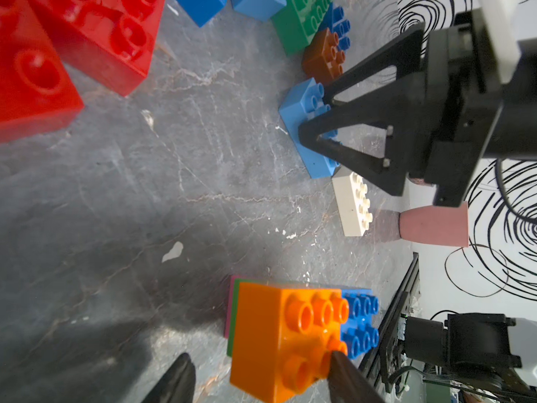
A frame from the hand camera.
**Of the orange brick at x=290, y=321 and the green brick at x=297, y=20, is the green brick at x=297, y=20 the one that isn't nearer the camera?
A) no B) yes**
B

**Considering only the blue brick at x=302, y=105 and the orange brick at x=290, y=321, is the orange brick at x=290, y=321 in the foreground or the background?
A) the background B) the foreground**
B

